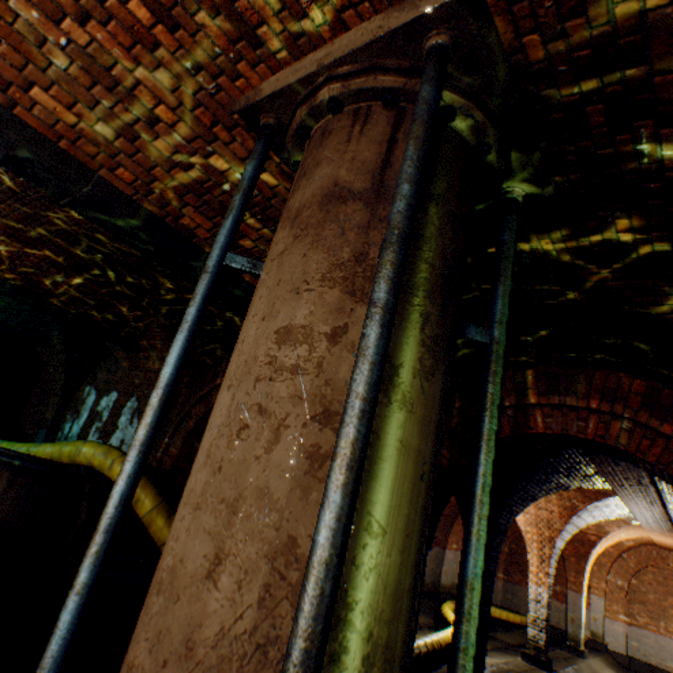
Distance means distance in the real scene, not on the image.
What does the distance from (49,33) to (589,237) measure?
3568 millimetres

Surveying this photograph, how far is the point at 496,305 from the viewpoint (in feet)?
7.85

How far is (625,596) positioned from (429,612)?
365 inches

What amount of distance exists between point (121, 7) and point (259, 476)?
2407 millimetres

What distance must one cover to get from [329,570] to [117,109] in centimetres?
287

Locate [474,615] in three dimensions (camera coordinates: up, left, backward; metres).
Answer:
(-1.12, -0.55, -1.94)

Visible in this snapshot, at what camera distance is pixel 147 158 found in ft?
9.68

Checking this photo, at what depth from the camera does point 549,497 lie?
1301cm

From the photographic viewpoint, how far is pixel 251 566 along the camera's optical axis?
1438 mm

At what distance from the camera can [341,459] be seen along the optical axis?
1.27 metres

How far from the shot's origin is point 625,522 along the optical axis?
51.2 ft

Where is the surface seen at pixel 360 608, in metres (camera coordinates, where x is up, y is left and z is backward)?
(-0.85, -0.06, -1.47)

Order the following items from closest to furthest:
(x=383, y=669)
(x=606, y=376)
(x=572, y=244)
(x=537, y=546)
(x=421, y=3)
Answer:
(x=383, y=669)
(x=421, y=3)
(x=572, y=244)
(x=606, y=376)
(x=537, y=546)

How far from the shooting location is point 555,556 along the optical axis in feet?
44.7

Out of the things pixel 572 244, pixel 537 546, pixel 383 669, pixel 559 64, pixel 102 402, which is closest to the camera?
pixel 383 669

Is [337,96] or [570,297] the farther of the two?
[570,297]

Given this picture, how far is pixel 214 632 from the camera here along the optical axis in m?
1.39

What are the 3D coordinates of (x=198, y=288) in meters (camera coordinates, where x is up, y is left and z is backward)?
(0.25, 0.70, -2.12)

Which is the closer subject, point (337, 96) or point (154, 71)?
point (337, 96)

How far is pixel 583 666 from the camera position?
15116 millimetres

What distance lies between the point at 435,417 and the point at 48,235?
18.7ft

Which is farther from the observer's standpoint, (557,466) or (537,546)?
(537,546)

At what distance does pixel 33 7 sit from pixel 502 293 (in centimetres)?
294
